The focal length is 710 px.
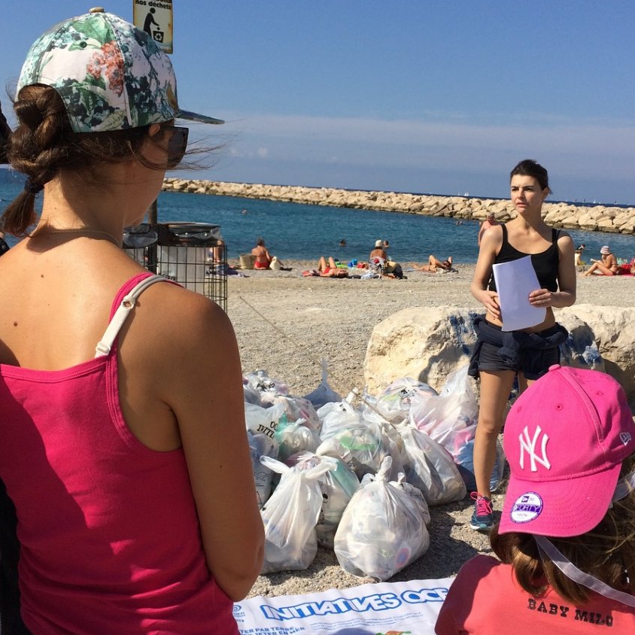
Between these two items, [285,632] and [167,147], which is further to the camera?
[285,632]

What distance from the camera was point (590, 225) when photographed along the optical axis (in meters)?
49.6

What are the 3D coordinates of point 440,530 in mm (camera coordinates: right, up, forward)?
(630, -1090, 3677)

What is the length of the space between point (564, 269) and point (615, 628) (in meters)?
2.65

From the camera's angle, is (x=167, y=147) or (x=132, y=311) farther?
(x=167, y=147)

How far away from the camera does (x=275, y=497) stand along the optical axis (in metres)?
3.31

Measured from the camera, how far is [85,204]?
121 centimetres

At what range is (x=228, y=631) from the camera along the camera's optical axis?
125 centimetres

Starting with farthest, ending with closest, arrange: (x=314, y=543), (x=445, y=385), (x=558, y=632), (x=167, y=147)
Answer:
1. (x=445, y=385)
2. (x=314, y=543)
3. (x=558, y=632)
4. (x=167, y=147)

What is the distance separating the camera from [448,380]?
462cm

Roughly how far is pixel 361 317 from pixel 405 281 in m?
8.54

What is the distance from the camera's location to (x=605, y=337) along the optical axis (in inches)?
226

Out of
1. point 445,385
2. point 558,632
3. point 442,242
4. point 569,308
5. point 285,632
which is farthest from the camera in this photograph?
point 442,242

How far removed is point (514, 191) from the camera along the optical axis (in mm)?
3923

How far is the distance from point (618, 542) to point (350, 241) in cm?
3489

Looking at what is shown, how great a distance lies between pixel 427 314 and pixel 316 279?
37.6ft

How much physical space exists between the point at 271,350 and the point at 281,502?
3.81 metres

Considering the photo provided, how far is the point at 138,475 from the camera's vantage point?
1.12m

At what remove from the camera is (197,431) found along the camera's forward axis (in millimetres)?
1101

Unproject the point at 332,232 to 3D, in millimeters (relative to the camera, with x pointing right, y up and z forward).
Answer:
(910, 5029, 41717)

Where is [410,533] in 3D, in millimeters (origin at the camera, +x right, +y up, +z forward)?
(424, -981, 3277)

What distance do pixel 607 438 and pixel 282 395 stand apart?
3011 millimetres

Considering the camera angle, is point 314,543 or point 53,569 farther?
point 314,543
